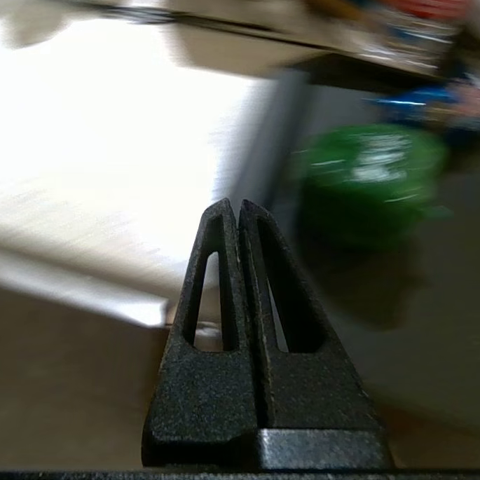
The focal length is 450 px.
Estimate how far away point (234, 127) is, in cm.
37.2
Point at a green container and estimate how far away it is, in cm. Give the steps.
Position in the image: (371, 178)
Opposite edges: (370, 124), (374, 249)
Size in the image = sqrt((374 - 370)^2 + (249 - 124)^2) = 125 px
Real size ≈ 7.9 cm
Distance from the camera = focal length * real size / size in the image = 450 * 7.9 / 125 = 28.4 cm
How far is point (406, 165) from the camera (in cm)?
26.5
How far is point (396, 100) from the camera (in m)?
0.34
